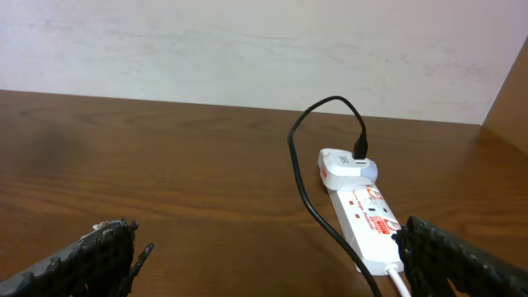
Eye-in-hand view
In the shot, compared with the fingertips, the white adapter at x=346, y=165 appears higher.
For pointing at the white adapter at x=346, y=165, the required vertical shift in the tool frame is down.
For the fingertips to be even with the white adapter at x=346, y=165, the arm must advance 234mm.
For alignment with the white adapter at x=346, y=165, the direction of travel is right.
